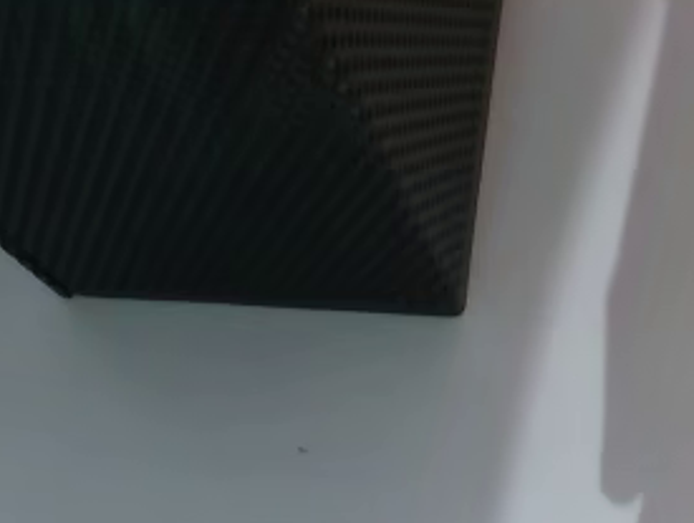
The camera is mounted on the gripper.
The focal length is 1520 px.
shallower of the pen holder at <167, 114> and the spot at pixel <407, 362>:
pen holder at <167, 114>
greater camera distance (the spot at pixel <256, 157>, the spot at pixel <649, 233>):
spot at pixel <649, 233>
the spot at pixel <357, 195> distance to camera (cm):
20.3
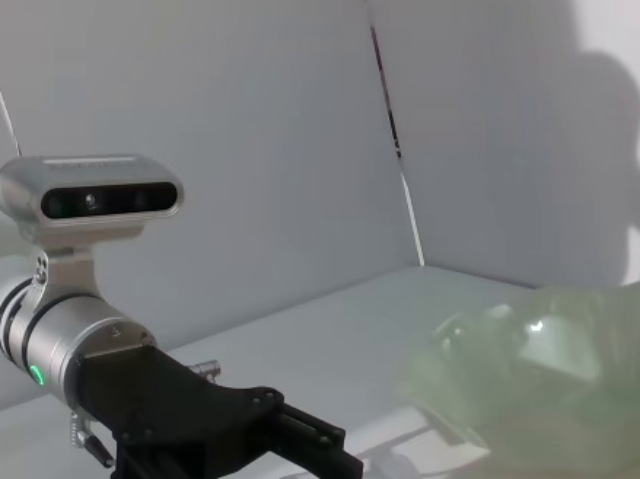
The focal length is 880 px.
shallower of the spot at pixel <372, 185> and the spot at pixel <315, 334>:
spot at pixel <315, 334>
greater camera distance (the spot at pixel <508, 371>, the spot at pixel <525, 220>):
spot at pixel <525, 220>
the spot at pixel <588, 25> distance to camera (cm):
69.8
